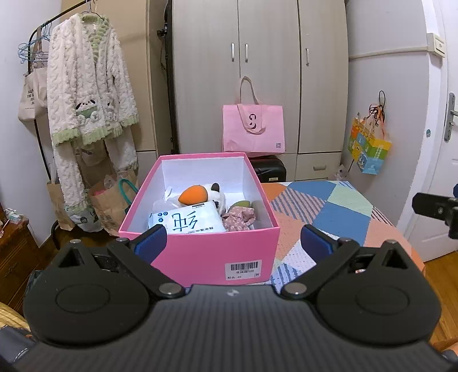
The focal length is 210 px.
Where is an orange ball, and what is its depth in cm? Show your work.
Pixel: (196, 194)
Edges: (178, 198), (207, 192)
Span in pixels = √((207 - 178)² + (198 - 192)²) = 30 px
Real span ≈ 5.2 cm
Depth = focal length × real span / span in pixels = 210 × 5.2 / 30 = 36.4 cm
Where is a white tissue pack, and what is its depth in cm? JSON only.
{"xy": [197, 219], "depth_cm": 33.8}
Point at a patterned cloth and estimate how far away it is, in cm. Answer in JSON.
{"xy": [334, 207], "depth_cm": 46.9}
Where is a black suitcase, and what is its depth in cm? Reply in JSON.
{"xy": [269, 168], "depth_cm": 104.0}
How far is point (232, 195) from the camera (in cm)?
52.6
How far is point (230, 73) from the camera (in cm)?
102.9
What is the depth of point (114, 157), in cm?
113.1
